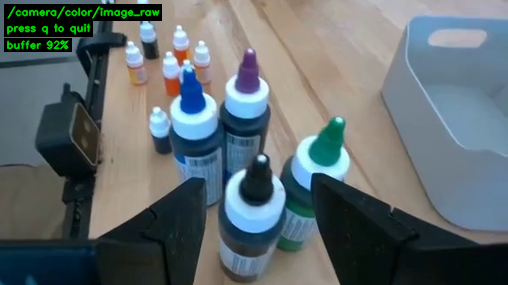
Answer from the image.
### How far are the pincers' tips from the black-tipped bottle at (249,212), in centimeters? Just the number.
1.9

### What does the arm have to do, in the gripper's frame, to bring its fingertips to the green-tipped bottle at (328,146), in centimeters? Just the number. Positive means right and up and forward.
(+3.5, +0.4, +2.6)

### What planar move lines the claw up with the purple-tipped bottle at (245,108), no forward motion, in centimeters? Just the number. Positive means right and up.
(-0.3, +1.1)

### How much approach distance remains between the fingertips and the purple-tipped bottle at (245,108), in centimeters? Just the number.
6.9

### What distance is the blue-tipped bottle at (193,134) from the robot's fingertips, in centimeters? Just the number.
6.5

